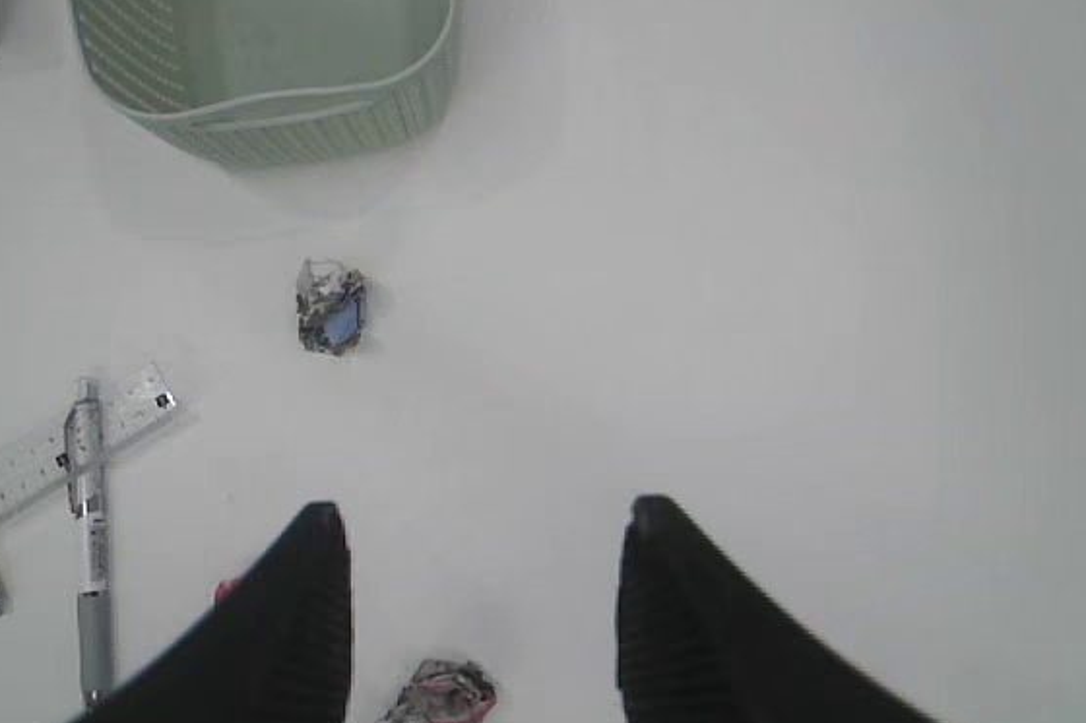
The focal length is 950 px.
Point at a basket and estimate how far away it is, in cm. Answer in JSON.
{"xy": [256, 30], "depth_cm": 46.8}
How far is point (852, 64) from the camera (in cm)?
44.1
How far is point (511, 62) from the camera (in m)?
0.455
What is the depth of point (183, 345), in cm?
44.0
